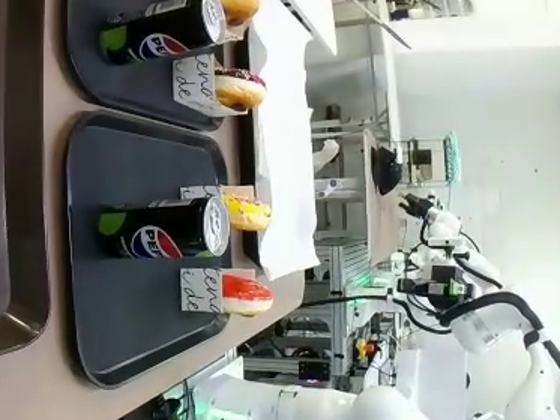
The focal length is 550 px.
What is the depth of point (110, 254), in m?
0.52
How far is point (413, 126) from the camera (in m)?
4.67
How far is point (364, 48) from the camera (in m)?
4.05
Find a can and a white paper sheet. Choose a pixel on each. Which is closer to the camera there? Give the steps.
Can: pixel (180, 26), depth ≈ 45.1 cm
White paper sheet: pixel (276, 36), depth ≈ 83.8 cm
Depths: 45.1 < 83.8
Closer: can
